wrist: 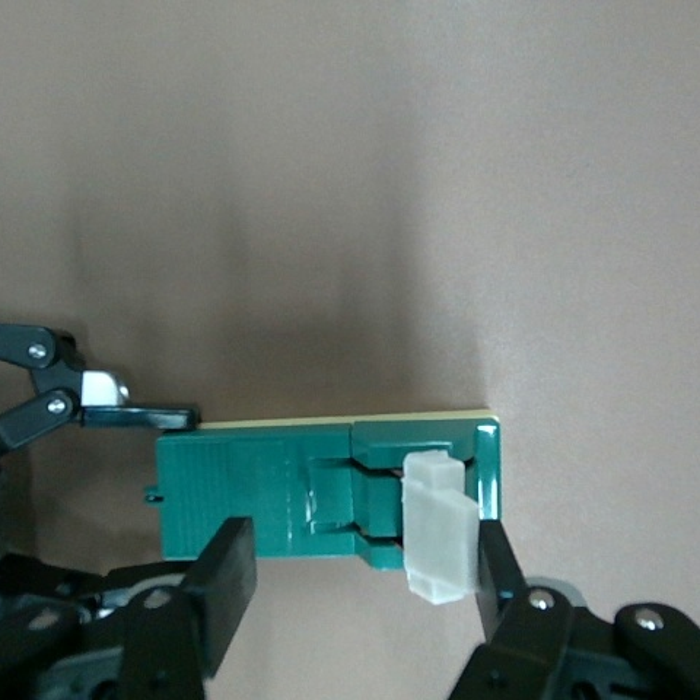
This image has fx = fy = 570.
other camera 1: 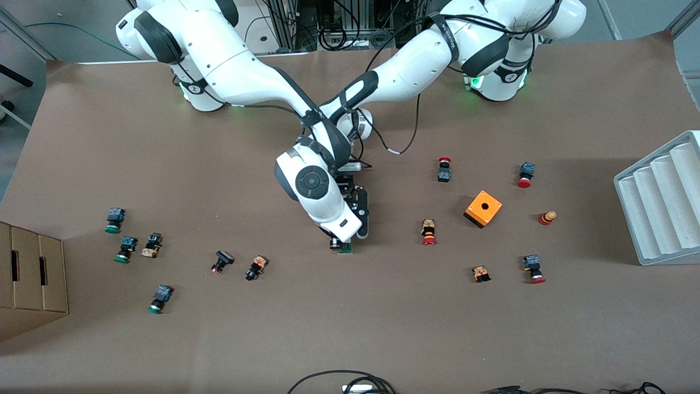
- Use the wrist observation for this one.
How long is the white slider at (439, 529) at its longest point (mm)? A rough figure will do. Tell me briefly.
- around 42 mm
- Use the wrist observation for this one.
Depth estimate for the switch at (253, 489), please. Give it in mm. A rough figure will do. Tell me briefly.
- About 191 mm.
